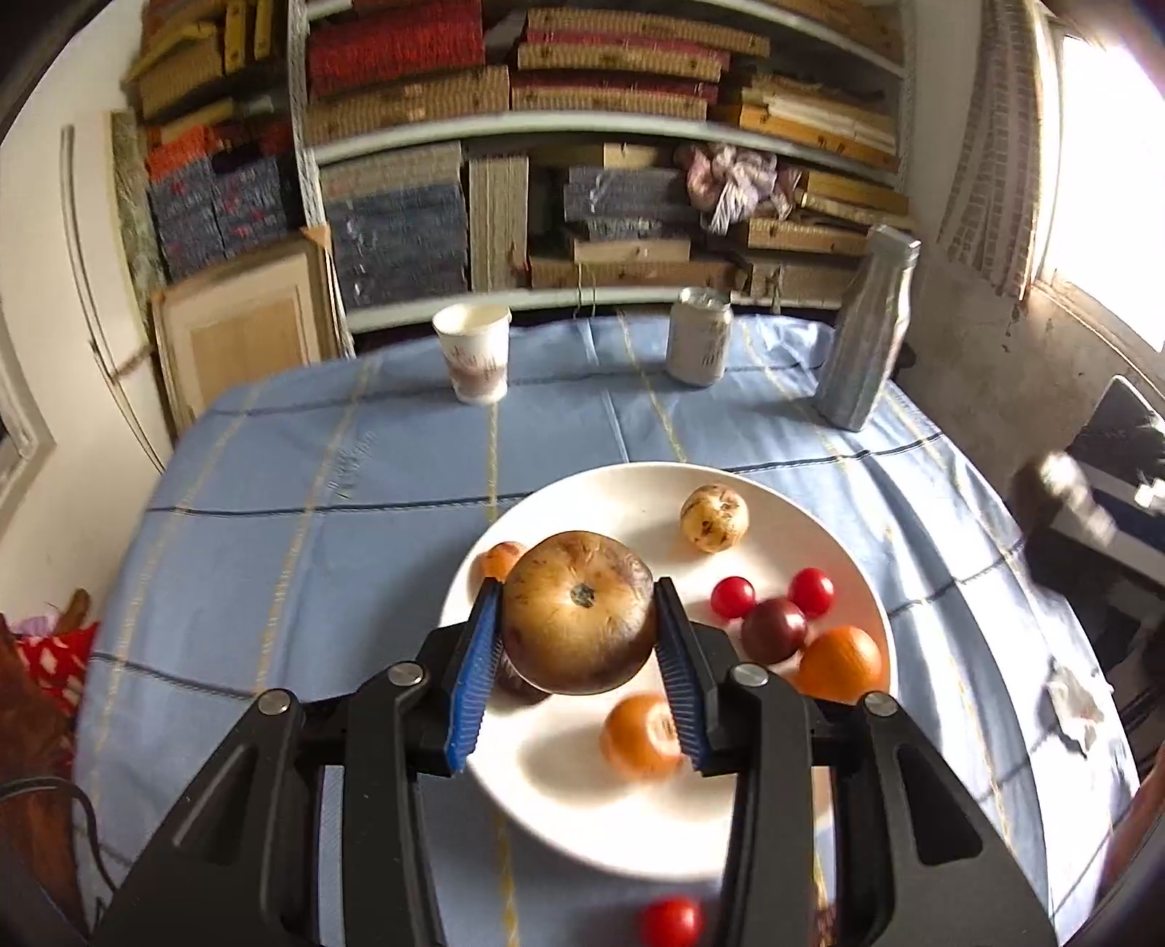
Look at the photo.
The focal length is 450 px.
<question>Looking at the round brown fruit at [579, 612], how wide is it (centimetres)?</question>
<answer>A grasp on the round brown fruit at [579, 612] requires a jaw opening of about 3.7 centimetres.</answer>
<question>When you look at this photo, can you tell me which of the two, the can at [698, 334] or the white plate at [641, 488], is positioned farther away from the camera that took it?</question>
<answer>In terms of distance to the camera, between the can at [698, 334] and the white plate at [641, 488] the larger belongs to the can.</answer>
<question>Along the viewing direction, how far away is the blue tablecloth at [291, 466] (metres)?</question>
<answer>Along the camera's viewing axis, the blue tablecloth at [291, 466] is 0.359 metres out.</answer>
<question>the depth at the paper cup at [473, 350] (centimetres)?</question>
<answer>Seen from the camera, the paper cup at [473, 350] lies at a depth of 38.2 centimetres.</answer>
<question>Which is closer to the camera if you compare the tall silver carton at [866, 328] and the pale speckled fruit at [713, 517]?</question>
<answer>Depth-wise, of the tall silver carton at [866, 328] and the pale speckled fruit at [713, 517], the nearer is the pale speckled fruit.</answer>
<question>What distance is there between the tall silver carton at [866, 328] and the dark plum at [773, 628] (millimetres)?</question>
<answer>The distance separating the tall silver carton at [866, 328] and the dark plum at [773, 628] is roughly 308 millimetres.</answer>
